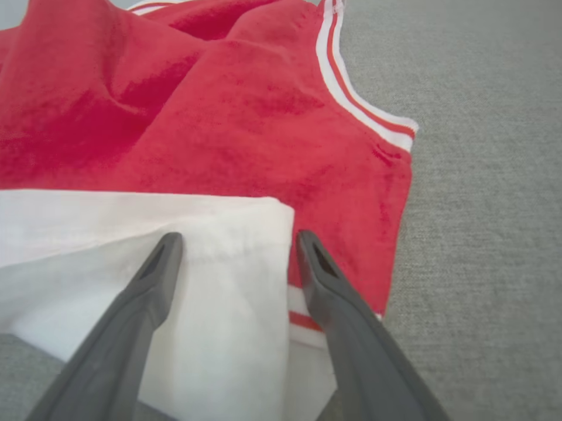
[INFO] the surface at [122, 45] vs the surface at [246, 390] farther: the surface at [122, 45]
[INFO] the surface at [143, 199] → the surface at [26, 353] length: 7 cm
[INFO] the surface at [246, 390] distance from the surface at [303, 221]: 6 cm
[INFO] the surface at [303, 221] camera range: 12 cm
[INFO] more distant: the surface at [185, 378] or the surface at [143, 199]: the surface at [143, 199]
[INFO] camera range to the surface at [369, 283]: 10 cm
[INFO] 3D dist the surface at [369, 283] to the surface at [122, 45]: 16 cm
